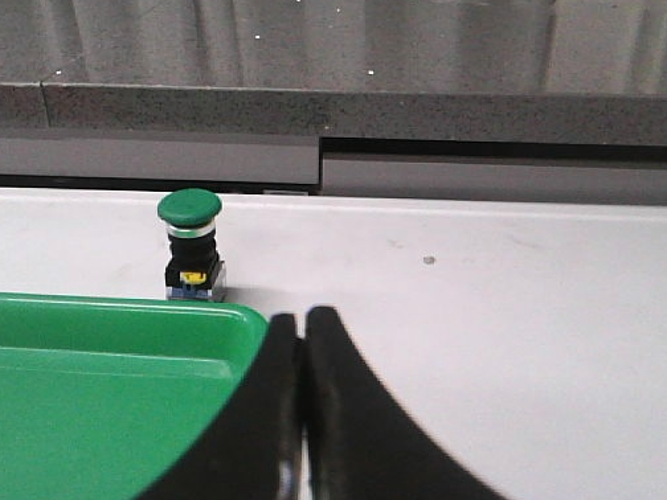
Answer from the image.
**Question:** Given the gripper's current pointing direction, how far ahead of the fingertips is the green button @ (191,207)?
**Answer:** 25.8 cm forward.

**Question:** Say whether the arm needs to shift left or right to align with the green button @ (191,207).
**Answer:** Pretty sure it's left.

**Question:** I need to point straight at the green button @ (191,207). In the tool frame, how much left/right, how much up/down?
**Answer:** Move the gripper 6.8 cm left and 7.9 cm down.

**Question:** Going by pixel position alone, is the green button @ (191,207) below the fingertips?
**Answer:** No.

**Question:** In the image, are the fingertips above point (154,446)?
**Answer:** Yes.

